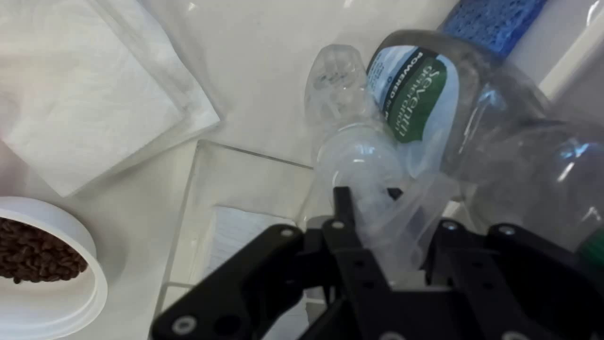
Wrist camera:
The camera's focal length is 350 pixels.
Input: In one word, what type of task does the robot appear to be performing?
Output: Grasping
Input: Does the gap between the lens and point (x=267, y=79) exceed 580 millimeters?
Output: No
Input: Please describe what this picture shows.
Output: A black gripper is positioned at a clear plastic object on a light surface, near a Seventh Generation bottle, a blue sponge, white napkins and a white container of small brown pieces.
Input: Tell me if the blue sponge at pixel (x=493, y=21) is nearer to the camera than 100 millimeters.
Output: No
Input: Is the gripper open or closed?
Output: The gripper is partly open, with its fingers apart around a clear plastic object.
